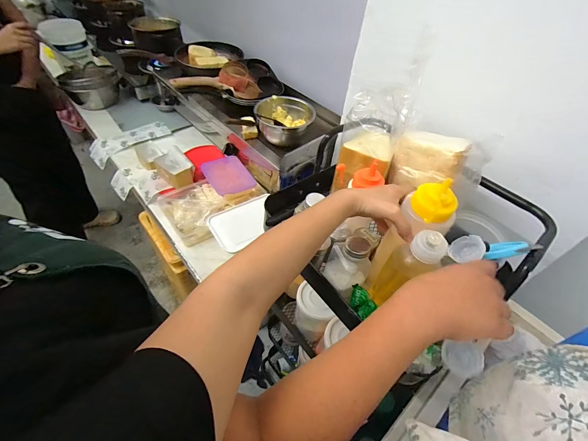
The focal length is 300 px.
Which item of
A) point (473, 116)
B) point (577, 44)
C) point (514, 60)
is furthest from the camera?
point (473, 116)

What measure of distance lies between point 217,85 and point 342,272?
30.55 inches

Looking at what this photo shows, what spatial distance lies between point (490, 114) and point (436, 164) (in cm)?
27.1

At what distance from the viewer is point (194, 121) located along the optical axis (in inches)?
43.52

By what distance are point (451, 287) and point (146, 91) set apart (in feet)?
4.318

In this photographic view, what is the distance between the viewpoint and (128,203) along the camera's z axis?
1.633m

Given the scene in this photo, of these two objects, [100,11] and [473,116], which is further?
[100,11]

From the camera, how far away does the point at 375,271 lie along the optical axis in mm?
507

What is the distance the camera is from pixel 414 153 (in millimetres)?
505

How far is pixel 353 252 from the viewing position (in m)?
0.471

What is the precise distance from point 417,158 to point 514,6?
0.347m

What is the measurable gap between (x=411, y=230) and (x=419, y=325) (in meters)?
0.168

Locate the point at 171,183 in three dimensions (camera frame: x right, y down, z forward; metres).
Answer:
(-0.362, -0.110, 0.886)

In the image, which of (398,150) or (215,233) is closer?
(398,150)

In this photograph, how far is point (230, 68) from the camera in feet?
3.326

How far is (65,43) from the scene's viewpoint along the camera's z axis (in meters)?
1.190

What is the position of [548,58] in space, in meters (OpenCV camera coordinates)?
(0.460, -0.294, 0.540)

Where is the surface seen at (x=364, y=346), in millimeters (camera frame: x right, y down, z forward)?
(67, 120, 284)

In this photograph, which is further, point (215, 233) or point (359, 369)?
point (215, 233)

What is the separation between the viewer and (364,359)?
10.95 inches

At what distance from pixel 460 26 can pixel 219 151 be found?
2.370 feet

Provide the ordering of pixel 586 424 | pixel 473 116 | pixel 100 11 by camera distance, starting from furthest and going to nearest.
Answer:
pixel 100 11, pixel 473 116, pixel 586 424

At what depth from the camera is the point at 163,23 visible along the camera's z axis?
3.862ft
